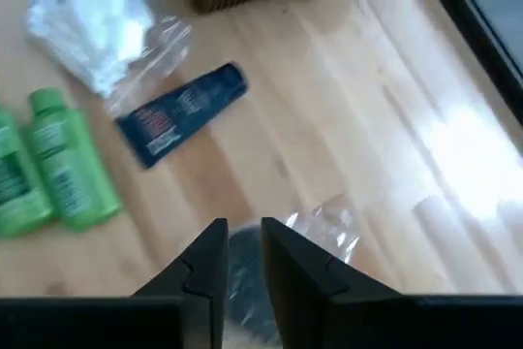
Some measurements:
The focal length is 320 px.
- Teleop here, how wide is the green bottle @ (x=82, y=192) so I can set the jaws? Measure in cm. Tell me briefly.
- The green bottle @ (x=82, y=192) is roughly 3.6cm across.
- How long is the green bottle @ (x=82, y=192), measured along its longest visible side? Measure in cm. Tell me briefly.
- End to end, the green bottle @ (x=82, y=192) spans about 9.9cm.
